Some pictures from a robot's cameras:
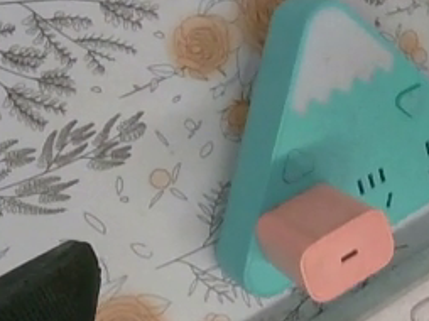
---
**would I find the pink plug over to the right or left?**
right

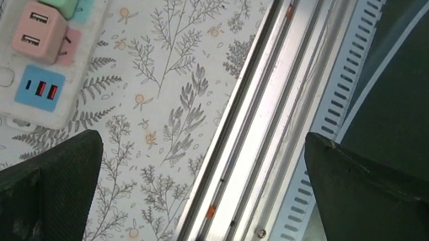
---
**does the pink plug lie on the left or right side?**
left

